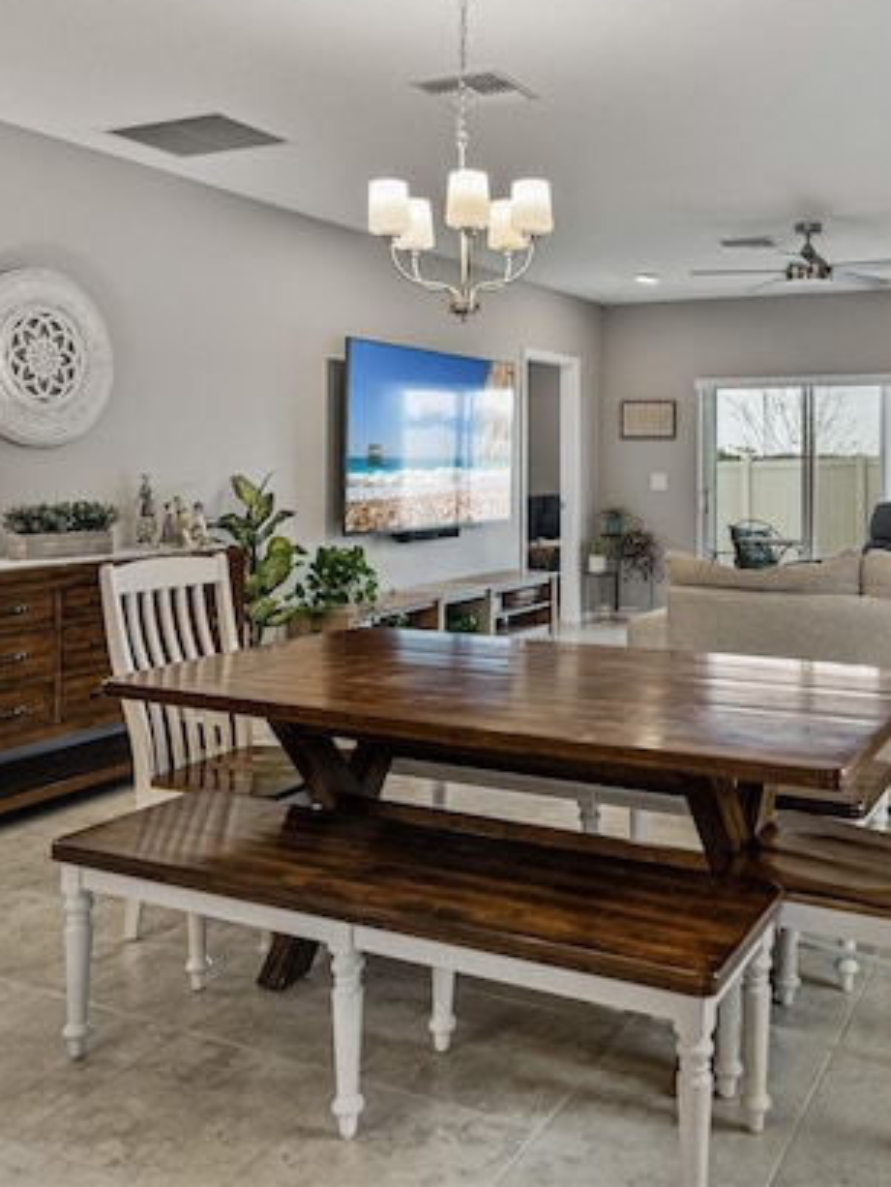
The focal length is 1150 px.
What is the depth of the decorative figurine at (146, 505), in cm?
480.1
